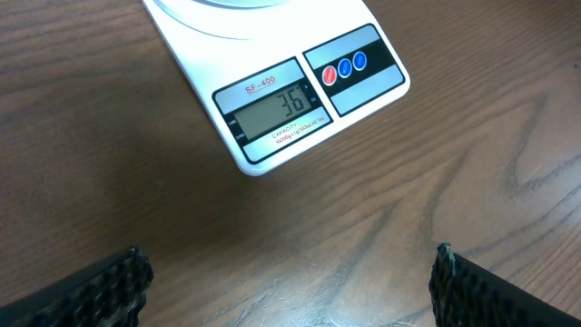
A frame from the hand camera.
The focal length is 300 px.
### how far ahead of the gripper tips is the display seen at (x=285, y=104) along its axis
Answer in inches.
5.1 inches more.

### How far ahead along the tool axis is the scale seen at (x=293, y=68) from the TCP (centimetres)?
Approximately 14.8 centimetres.

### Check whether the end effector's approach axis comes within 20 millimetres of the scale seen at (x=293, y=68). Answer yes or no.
No

